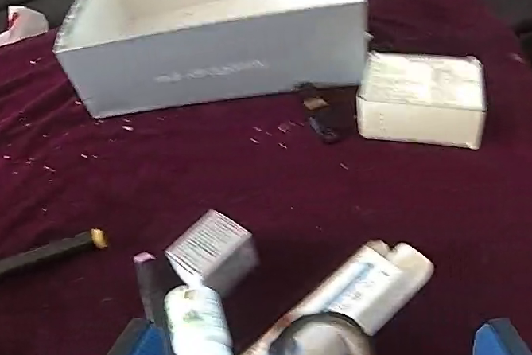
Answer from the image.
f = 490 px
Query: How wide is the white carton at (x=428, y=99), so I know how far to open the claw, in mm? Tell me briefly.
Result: Probably around 104 mm.
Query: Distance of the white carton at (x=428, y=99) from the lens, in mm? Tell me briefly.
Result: About 382 mm from the camera.
